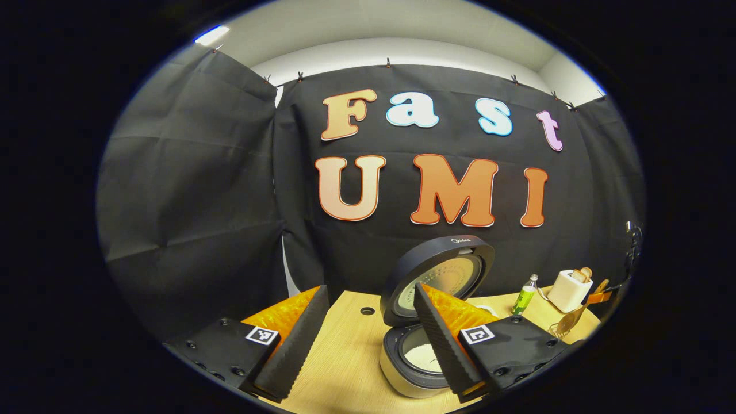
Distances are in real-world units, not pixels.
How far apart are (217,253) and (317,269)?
620 mm

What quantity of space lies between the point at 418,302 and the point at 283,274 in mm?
988

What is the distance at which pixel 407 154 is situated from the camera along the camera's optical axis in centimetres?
69.9

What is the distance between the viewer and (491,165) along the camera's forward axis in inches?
23.45

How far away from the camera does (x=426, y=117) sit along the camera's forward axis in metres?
0.675

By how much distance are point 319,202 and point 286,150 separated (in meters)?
0.392

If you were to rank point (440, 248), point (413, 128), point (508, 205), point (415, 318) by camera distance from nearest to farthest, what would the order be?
point (440, 248)
point (415, 318)
point (508, 205)
point (413, 128)

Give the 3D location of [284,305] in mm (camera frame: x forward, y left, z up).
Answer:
(104, 61, -76)

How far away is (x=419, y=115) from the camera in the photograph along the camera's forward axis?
0.683m

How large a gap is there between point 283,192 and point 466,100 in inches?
41.06

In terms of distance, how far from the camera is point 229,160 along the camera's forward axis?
0.571m

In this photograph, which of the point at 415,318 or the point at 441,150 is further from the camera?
the point at 441,150

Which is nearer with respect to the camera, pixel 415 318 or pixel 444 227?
pixel 415 318

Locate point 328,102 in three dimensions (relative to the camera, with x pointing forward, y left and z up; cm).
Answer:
(79.1, 22.0, 64.7)

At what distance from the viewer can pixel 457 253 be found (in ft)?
0.769

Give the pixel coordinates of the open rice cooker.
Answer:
(411, 368)

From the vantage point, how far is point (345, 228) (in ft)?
2.726

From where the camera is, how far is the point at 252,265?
2.193 ft
